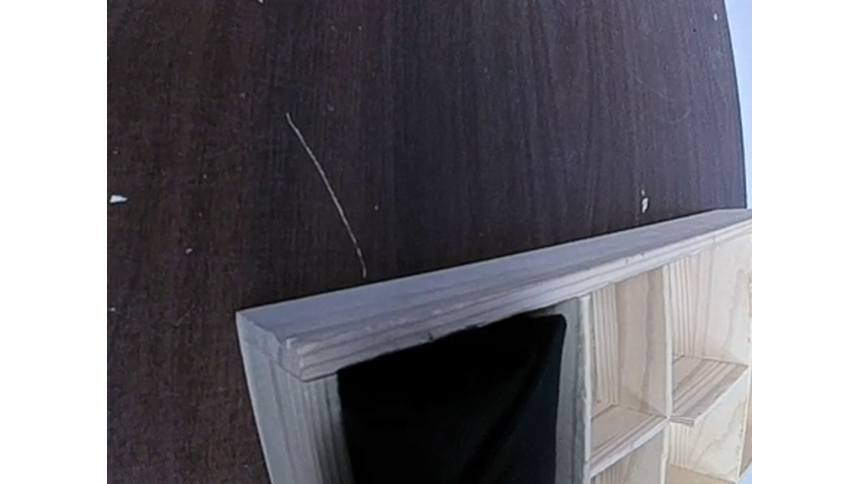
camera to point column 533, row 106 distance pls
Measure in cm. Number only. 19.6
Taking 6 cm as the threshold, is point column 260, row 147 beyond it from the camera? yes
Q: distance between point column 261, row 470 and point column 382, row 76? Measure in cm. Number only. 13.0
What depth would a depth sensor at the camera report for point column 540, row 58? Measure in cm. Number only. 20.0
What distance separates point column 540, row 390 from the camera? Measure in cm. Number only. 9.9
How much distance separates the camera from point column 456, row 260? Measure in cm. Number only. 17.4
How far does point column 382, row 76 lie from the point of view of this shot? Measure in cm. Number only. 15.6
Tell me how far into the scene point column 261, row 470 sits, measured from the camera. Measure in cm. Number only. 13.2
